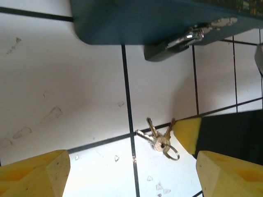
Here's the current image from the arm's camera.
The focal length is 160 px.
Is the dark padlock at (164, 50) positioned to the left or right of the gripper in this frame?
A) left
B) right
B)

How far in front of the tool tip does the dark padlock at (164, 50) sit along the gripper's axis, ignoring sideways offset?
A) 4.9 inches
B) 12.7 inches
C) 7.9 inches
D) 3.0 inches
D)

